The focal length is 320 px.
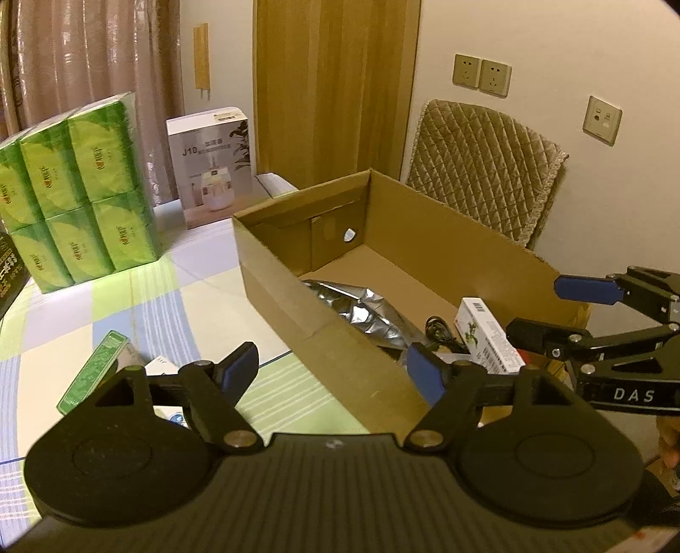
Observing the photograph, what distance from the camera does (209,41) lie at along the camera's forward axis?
68.5cm

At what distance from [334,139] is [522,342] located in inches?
28.77

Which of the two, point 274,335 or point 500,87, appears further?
point 500,87

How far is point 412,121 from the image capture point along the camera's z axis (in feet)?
2.871

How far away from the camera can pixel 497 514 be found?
3.6 cm

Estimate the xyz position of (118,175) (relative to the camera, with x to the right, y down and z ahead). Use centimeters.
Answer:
(-29.1, -13.0, 34.3)

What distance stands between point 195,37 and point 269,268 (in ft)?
2.968

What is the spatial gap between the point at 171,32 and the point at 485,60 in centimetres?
118.5

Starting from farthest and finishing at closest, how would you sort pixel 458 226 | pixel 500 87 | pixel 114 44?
1. pixel 114 44
2. pixel 500 87
3. pixel 458 226

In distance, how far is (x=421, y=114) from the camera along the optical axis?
0.780m

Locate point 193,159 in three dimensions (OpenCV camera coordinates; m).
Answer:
(-0.226, -0.179, 0.451)

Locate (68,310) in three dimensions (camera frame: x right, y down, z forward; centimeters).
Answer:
(-40.2, 5.9, 35.2)

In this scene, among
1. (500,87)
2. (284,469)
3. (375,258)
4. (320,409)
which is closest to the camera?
(284,469)

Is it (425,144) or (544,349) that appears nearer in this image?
(544,349)

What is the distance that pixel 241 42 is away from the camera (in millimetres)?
548

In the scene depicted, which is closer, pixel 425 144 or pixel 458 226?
pixel 458 226

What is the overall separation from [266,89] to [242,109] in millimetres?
93

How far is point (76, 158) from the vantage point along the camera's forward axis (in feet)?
0.964

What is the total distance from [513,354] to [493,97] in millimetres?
676

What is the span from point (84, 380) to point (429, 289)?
1.436 ft

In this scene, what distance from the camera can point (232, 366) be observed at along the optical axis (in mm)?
111

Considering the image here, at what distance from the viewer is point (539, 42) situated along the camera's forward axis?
46.7 cm

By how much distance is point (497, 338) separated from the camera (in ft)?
0.982
